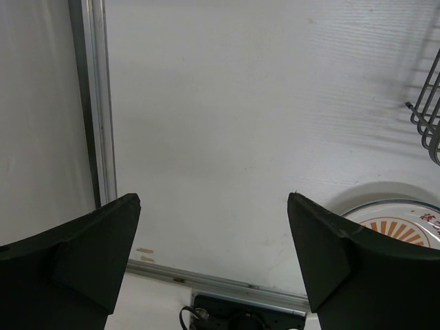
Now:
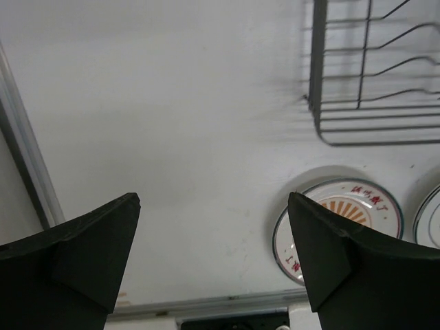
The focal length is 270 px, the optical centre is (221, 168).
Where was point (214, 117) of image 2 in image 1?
[299, 100]
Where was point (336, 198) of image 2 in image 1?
[399, 219]
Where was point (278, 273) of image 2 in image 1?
hidden
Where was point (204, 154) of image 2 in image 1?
[275, 136]
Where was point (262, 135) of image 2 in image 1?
[343, 133]
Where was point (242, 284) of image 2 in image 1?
[268, 277]
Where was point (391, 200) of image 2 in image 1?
out of view
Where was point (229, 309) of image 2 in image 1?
[246, 296]
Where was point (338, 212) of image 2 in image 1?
[396, 235]
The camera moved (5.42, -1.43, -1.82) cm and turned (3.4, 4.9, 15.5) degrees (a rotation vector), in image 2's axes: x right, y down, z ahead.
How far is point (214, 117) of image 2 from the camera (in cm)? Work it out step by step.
Same point in image 1: (299, 100)
Lens distortion: small
With the camera's turn undone = (299, 100) rotated by (-3.4, -4.9, -15.5) degrees = (256, 103)
Disparity in x = 256 − 214 = 42 px
Pixels from centre = 256 − 221 = 35 px
Depth = (focal length × move right − pixels from centre × move ahead) / disparity = (270 × 5.42 − 35 × (-1.82)) / 42 = (1463.4 − (-63.7)) / 42 = 1527.1 / 42 = 36.4 cm
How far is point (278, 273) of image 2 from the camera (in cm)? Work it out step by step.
Same point in image 1: hidden, so can't triangulate
Depth by eye ≈ 45.3 cm
